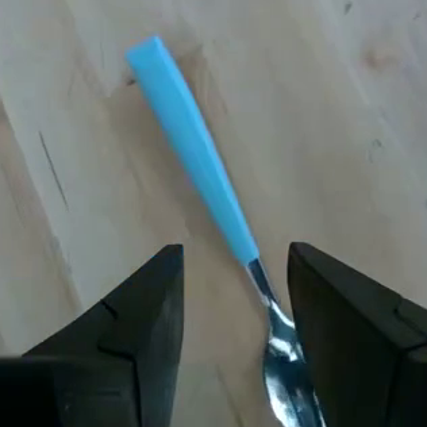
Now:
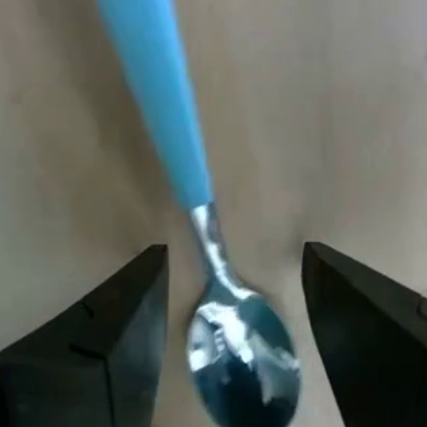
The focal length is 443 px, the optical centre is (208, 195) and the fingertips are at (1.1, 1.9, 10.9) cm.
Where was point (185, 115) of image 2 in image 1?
[224, 189]
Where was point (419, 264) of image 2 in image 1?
out of view
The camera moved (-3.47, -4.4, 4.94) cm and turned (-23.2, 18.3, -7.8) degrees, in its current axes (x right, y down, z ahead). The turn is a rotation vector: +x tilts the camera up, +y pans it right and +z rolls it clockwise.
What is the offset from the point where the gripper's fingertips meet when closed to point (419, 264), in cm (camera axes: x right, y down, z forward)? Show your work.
Match in image 1: out of view, so can't triangulate
Depth by eye ≈ 11.8 cm
Right of the camera = (x - centre x) × depth / focal length = (419 - 208) × 11.8 / 443 = 5.6 cm
Down from the camera = (y - centre y) × depth / focal length = (264 - 195) × 11.8 / 443 = 1.8 cm
Offset = (right, down, depth) - fingertips = (5.6, 1.8, 11.8) - (1.1, 1.9, 10.9) = (4.5, -0.1, 0.9) cm
Would the fingertips close on that exact spot? maybe
